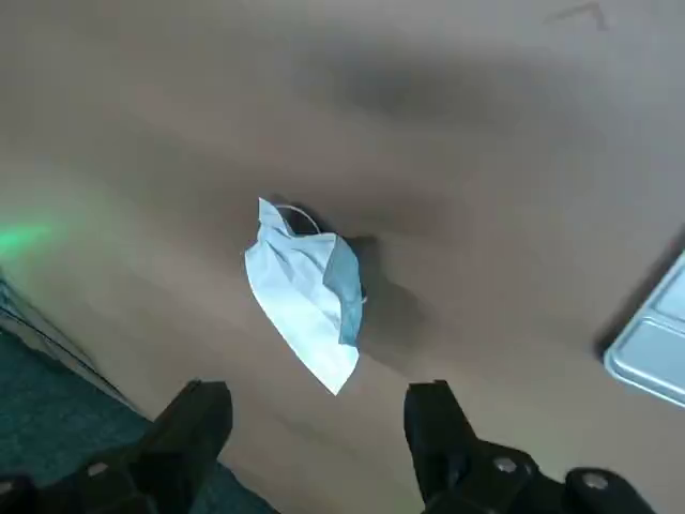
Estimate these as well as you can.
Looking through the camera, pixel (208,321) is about 49.7 centimetres away.
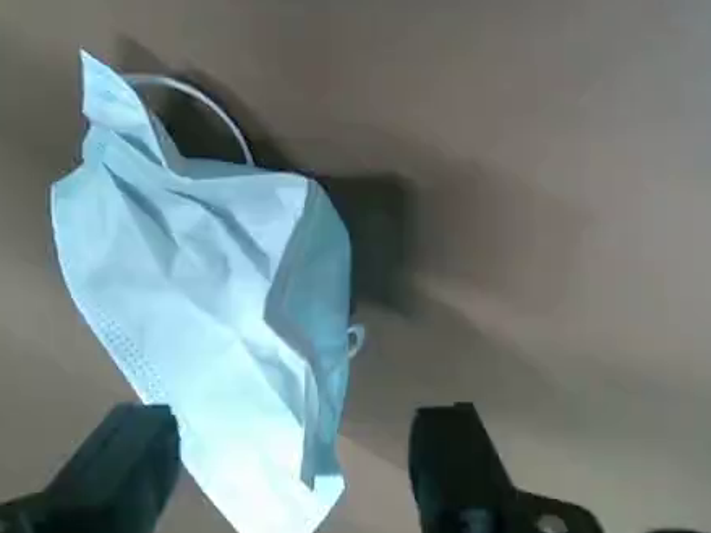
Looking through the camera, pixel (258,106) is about 19.6 centimetres away.
